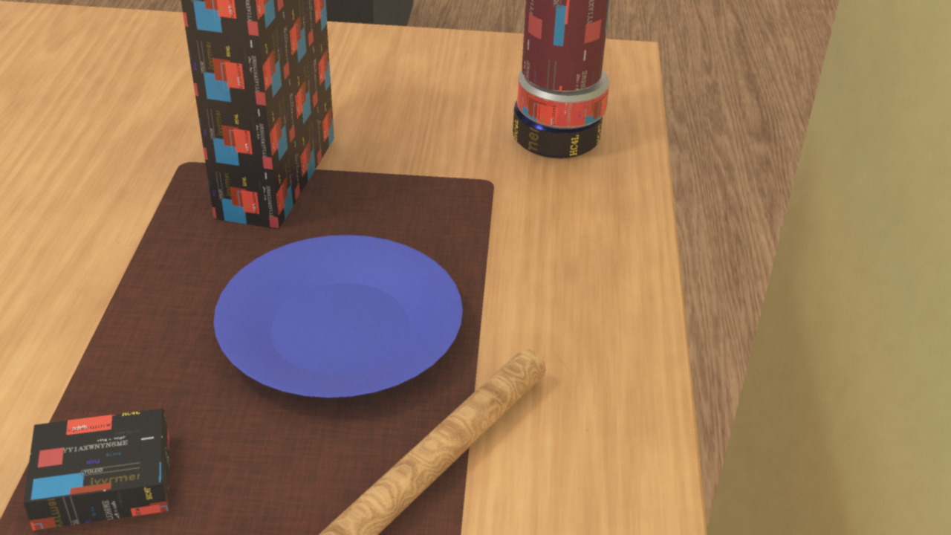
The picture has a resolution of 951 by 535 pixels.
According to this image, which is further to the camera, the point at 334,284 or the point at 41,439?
the point at 334,284

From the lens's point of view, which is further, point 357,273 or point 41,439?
point 357,273

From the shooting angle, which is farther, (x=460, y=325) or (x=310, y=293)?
(x=310, y=293)

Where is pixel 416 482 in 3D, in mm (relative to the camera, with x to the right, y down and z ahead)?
(-38, 137, 702)

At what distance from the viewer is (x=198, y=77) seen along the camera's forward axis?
2.829ft

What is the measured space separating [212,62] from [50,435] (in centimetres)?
30.9

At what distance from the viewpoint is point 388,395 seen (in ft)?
2.593

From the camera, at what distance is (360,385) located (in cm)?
77.6

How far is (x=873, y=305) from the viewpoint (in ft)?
3.290

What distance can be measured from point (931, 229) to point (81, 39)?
0.884 meters

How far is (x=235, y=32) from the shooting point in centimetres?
83.0

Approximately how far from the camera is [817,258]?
1.208 metres

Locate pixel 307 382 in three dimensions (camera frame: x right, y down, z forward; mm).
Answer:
(-119, 82, 781)

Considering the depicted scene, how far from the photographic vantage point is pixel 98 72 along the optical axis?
1.145 m

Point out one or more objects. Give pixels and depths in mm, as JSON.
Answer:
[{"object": "plate", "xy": [338, 316], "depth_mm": 850}]

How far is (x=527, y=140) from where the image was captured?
1.037m

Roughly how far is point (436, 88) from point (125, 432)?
545 mm

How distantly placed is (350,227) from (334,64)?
0.294 meters
